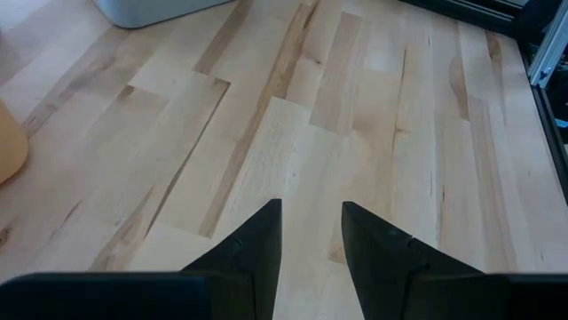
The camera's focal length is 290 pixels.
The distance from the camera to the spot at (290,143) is 27 cm.
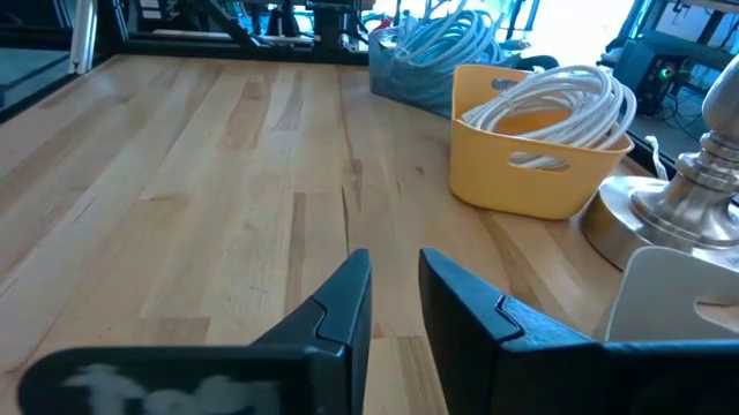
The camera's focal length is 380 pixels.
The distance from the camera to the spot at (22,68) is 53 cm.
